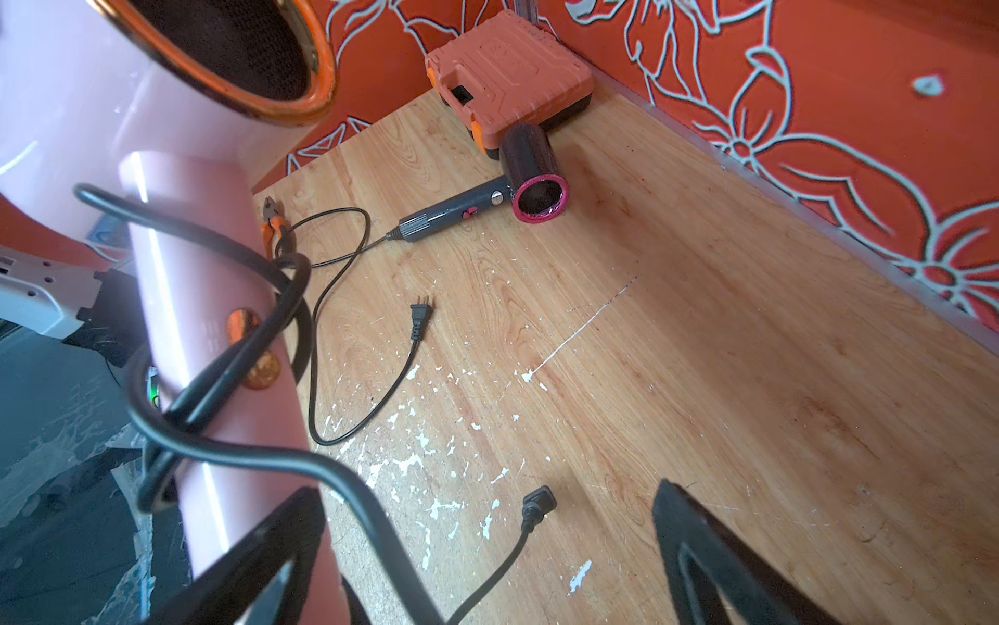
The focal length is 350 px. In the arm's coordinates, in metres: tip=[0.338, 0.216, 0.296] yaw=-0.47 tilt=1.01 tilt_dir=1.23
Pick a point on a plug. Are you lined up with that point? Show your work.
Plug: pixel (539, 502)
Where the gripper would land if lowered straight down: (545, 519)
Offset right in the picture ≈ -0.004 m
Offset up in the picture ≈ 0.012 m
Picture right, in the arm's axes = (cos(yaw), sin(yaw)) = (cos(-0.47), sin(-0.47)) = (0.892, -0.453)
Picture up, in the arm's axes = (-sin(yaw), cos(yaw)) = (0.453, 0.892)
Move = offset right × picture right + offset up × picture up = -0.004 × (0.892, -0.453) + 0.012 × (0.453, 0.892) = (0.002, 0.013) m
Target = tip + move = (0.338, 0.216) + (0.002, 0.013) = (0.340, 0.229) m
Distance to move = √(0.002² + 0.013²) = 0.013 m
Lined up (within 0.02 m)? 0.013 < 0.02, so yes
